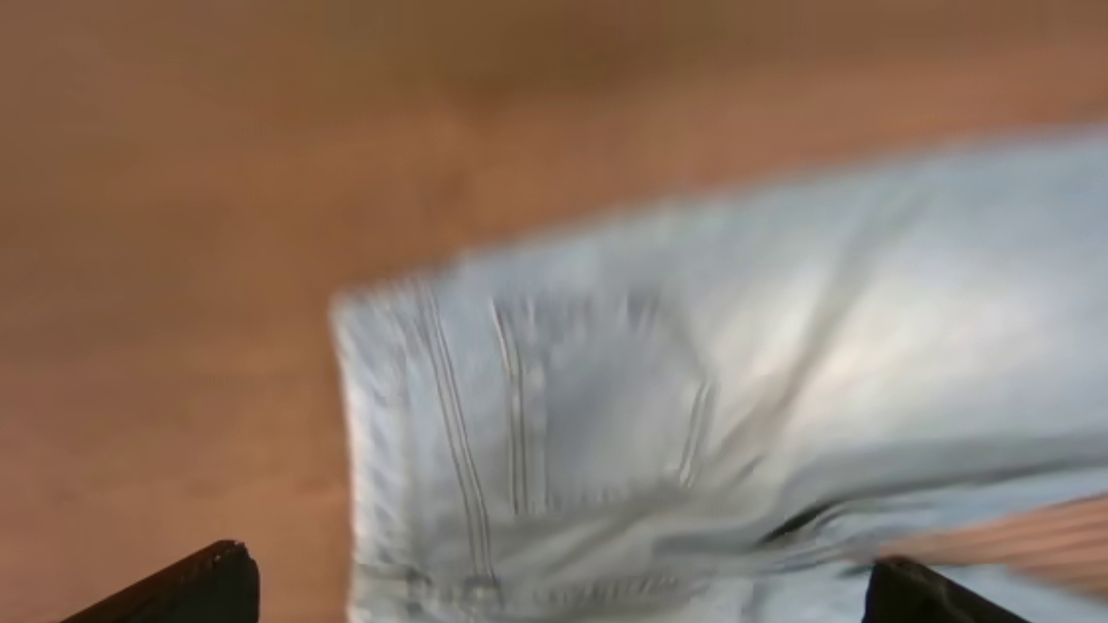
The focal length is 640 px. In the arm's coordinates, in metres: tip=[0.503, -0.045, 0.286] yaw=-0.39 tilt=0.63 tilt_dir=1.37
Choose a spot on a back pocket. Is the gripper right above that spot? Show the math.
Back pocket: at (610, 387)
Where the gripper would land: (629, 486)
Error right in the image: about -0.012 m
Error up in the image: about 0.060 m
Image right, in the arm's axes = (cos(yaw), sin(yaw)) = (cos(-0.39), sin(-0.39)) = (0.925, -0.380)
Image up, in the arm's axes = (-sin(yaw), cos(yaw)) = (0.380, 0.925)
Move = error right * image right + error up * image up = -0.012 * (0.925, -0.380) + 0.060 * (0.380, 0.925) = (0.012, 0.060) m
Goal = tip + move = (0.503, -0.045) + (0.012, 0.060) = (0.515, 0.015) m
Distance to move = sqrt(0.012^2 + 0.060^2) = 0.061 m
Lined up (within 0.02 m)? 0.061 >= 0.02, so no
